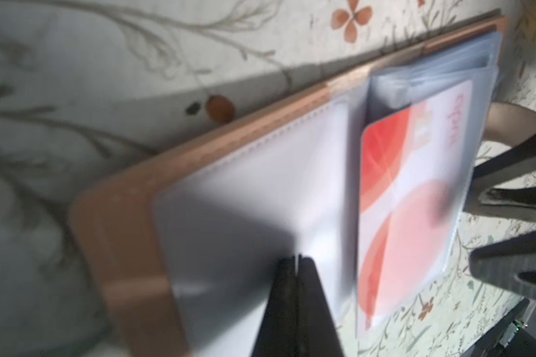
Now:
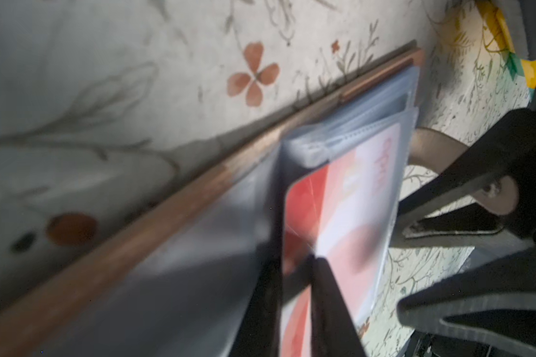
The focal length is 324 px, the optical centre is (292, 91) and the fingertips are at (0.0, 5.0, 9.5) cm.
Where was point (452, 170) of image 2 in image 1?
[534, 140]
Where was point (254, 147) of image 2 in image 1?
[347, 76]
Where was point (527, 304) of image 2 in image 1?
out of view
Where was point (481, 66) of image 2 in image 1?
out of view
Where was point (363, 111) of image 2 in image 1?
[444, 62]
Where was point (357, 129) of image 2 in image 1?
[439, 75]
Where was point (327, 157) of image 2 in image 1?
[410, 99]
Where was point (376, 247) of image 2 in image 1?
[450, 207]
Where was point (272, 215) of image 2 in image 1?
[357, 145]
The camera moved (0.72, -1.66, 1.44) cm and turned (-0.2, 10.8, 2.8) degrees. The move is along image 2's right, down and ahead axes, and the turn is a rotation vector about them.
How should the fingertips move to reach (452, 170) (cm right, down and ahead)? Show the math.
Same point in image 1: (534, 140)
Lens distortion: small
With the camera's turn undone = (534, 140) rotated by (0.2, -10.8, -2.8) degrees = (451, 124)
Parallax in y = 124 − 170 = -46 px
Pixels from centre = 124 − 91 = 33 px
Depth = (focal length × move down − pixels from centre × move ahead) ÷ parallax = (324 × (-1.66) − 33 × 1.44) ÷ (-46) = (-537.84 − 47.52) ÷ (-46) = -585.36 ÷ (-46) = 12.7 cm
Right of the camera ≈ 6.2 cm
Down from the camera ≈ 2.9 cm
Offset = (right, down, depth) − fingertips = (6.2, 2.9, 12.7) − (0.0, 5.0, 9.5) = (6.2, -2.1, 3.2) cm
Would closing now pinch that exact spot? no
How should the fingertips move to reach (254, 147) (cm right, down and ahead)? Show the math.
Same point in image 1: (347, 76)
Lens distortion: small
With the camera's turn undone = (347, 76) rotated by (0.2, -10.8, -2.8) degrees = (285, 74)
Parallax in y = 74 − 147 = -73 px
Pixels from centre = 74 − 91 = -17 px
Depth = (focal length × move down − pixels from centre × move ahead) ÷ parallax = (324 × (-1.66) − (-17) × 1.44) ÷ (-73) = (-537.84 − (-24.48)) ÷ (-73) = -513.36 ÷ (-73) = 7.0 cm
Right of the camera = (x − centre x) × depth ÷ focal length = (254 − 292) × 7.0 ÷ 324 = -0.8 cm
Down from the camera = (y − centre y) × depth ÷ focal length = (147 − 91) × 7.0 ÷ 324 = 1.2 cm
Offset = (right, down, depth) − fingertips = (-0.8, 1.2, 7.0) − (0.0, 5.0, 9.5) = (-0.8, -3.8, -2.5) cm
Would closing now pinch that exact spot? no
